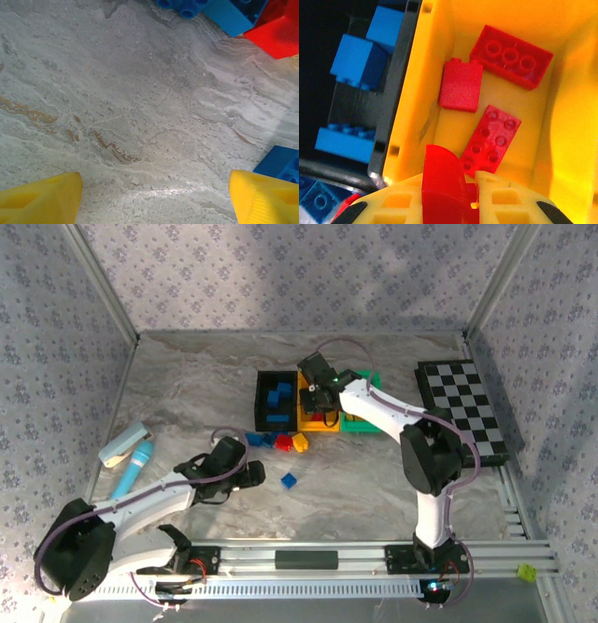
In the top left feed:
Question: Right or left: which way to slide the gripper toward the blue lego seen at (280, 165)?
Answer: I'm going with right.

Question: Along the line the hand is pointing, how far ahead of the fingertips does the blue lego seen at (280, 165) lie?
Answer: That'd be 36 mm.

